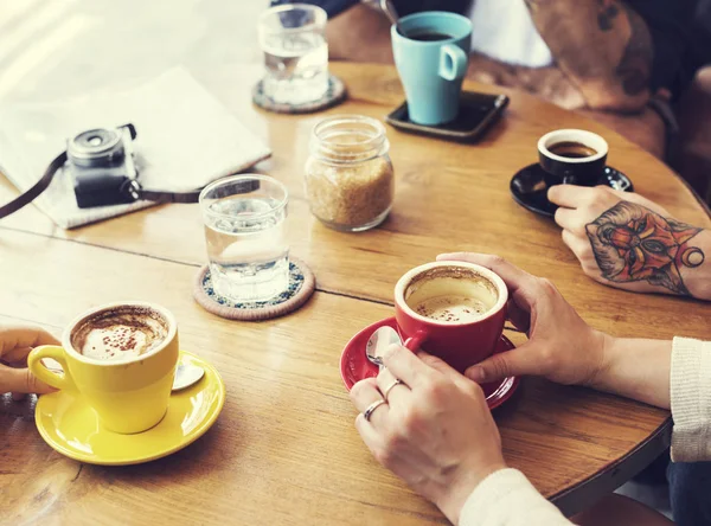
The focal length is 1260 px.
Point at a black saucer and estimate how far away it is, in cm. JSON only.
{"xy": [538, 187], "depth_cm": 127.6}
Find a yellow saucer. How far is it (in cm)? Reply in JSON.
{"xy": [136, 448], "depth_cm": 94.2}
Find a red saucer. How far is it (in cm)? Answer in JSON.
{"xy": [366, 369], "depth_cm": 101.9}
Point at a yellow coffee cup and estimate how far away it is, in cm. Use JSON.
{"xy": [119, 376], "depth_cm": 91.0}
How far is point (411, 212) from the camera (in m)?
1.258
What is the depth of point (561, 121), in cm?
143.4
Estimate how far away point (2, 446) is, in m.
0.959
